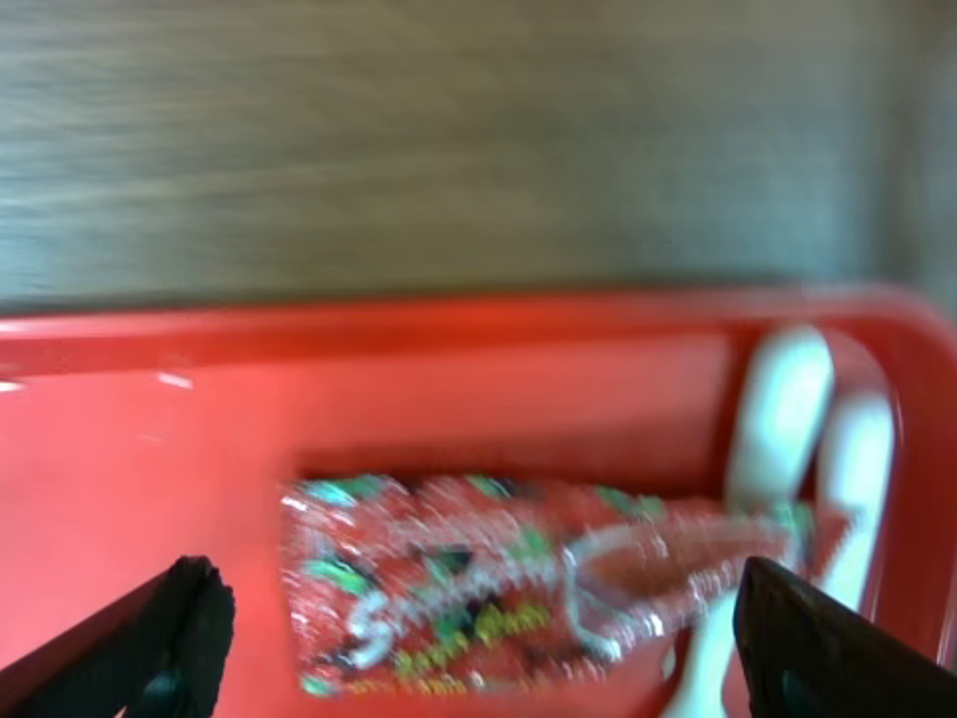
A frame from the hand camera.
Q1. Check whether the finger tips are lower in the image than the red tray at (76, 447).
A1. Yes.

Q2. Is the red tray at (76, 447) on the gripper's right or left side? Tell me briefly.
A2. Left, as far as I can tell.

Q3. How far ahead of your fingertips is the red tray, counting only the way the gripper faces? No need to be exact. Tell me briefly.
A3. It's 0.04 m.

